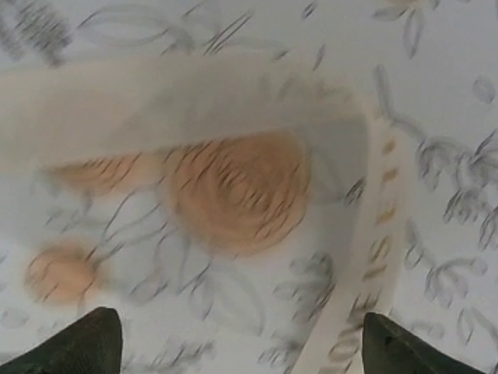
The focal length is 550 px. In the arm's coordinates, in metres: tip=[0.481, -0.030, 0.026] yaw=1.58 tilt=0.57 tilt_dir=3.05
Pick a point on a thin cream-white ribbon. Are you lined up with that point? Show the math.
Thin cream-white ribbon: at (378, 238)
Spot straight below the gripper: (237, 304)
Offset right in the picture ≈ 0.040 m
Offset up in the picture ≈ 0.020 m
Picture right, in the arm's axes = (cos(yaw), sin(yaw)) = (cos(1.58), sin(1.58)) = (-0.009, 1.000)
Picture up, in the arm's axes = (-sin(yaw), cos(yaw)) = (-1.000, -0.009)
Move = offset right · picture right + offset up · picture up = 0.040 · (-0.009, 1.000) + 0.020 · (-1.000, -0.009) = (-0.020, 0.040) m
Target = tip + move = (0.481, -0.030) + (-0.020, 0.040) = (0.461, 0.010) m
Distance to move = √((-0.020)² + 0.040²) = 0.045 m
Lined up (within 0.02 m)? 0.045 ≥ 0.02, so no
